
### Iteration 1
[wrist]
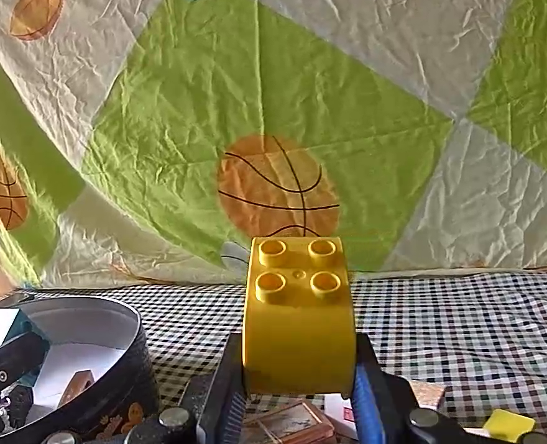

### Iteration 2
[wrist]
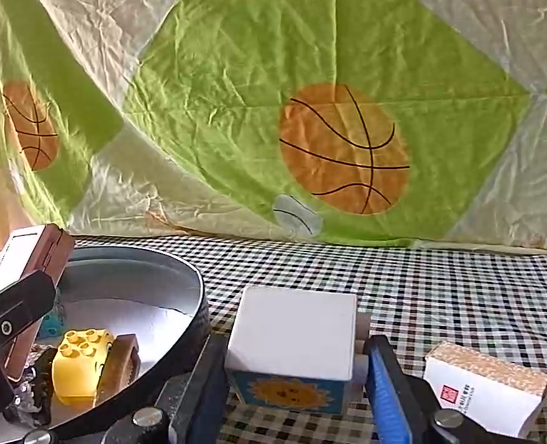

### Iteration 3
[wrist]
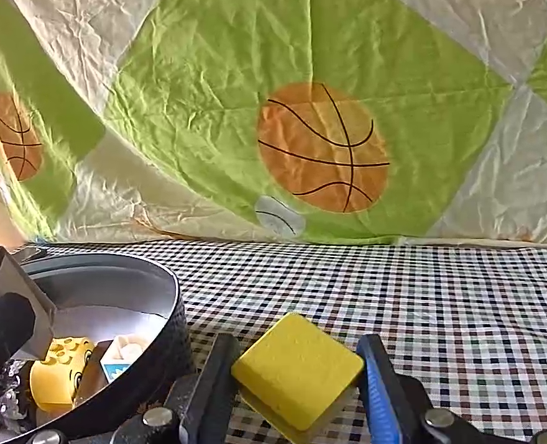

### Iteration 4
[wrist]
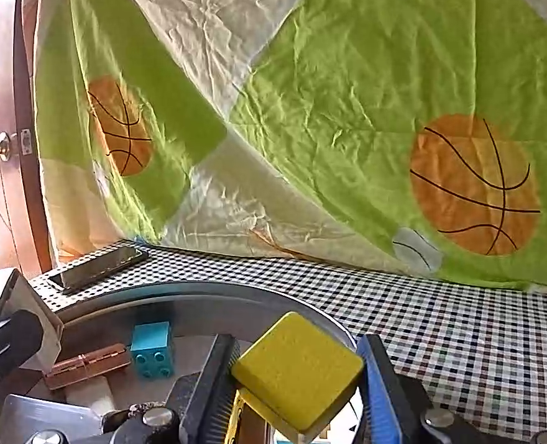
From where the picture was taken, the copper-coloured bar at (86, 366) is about 0.252 m away.
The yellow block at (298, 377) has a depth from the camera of 0.101 m.
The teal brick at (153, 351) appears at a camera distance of 0.283 m.
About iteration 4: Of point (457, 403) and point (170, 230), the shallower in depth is point (457, 403).
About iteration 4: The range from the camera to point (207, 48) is 0.467 m.
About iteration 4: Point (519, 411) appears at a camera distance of 0.223 m.
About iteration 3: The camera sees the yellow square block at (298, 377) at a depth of 0.101 m.
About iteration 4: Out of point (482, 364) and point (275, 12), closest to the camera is point (482, 364).
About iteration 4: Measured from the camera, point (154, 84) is 0.528 m away.
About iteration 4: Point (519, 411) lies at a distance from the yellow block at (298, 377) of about 0.242 m.
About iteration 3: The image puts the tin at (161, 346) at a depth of 0.197 m.
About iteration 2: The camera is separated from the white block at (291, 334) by 0.111 m.
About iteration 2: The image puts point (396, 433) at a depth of 0.072 m.
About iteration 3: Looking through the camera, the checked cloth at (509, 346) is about 0.249 m away.
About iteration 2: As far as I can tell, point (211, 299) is 0.382 m from the camera.
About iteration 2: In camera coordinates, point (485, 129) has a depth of 0.387 m.
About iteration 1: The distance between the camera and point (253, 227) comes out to 0.506 m.
